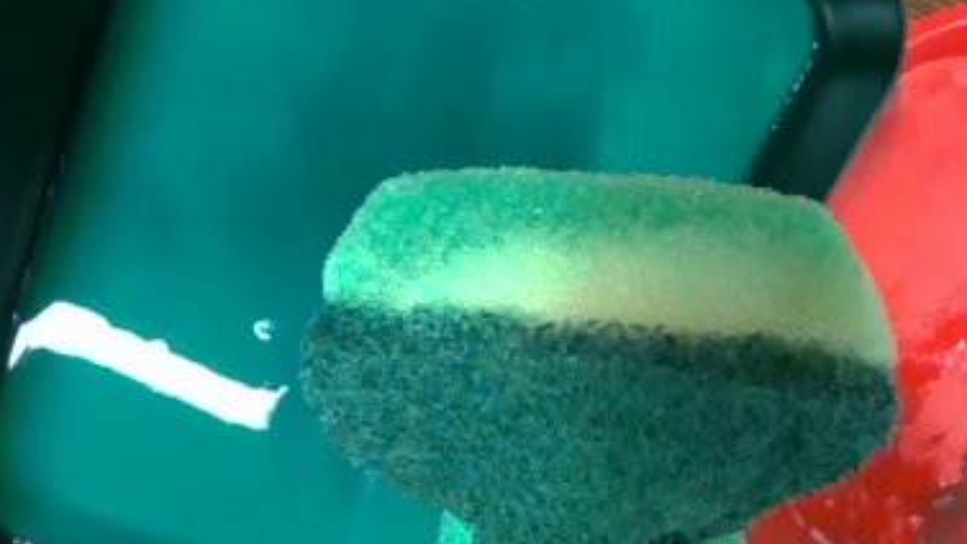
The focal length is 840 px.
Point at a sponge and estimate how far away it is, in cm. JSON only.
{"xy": [601, 347], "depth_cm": 7.2}
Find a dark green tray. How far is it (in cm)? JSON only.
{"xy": [532, 16], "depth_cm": 21.6}
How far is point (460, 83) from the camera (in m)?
0.221
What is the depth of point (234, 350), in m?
0.243
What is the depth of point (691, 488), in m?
0.076
